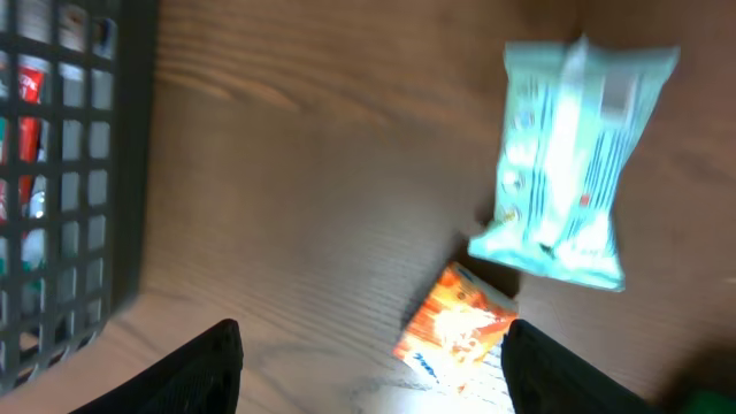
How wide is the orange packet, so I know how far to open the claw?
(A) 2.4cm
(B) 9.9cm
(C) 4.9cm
C
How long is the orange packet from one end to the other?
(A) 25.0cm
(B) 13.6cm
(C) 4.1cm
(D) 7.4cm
D
